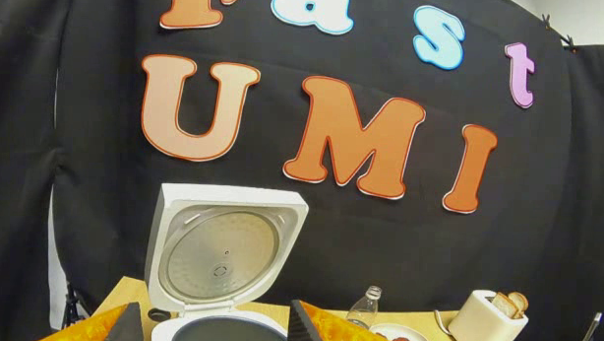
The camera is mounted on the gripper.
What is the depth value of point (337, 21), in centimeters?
79.2 centimeters
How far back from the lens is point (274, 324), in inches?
18.8 inches
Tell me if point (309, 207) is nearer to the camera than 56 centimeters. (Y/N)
N
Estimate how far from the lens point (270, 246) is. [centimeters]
47.9 centimeters
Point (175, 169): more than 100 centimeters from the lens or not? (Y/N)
N
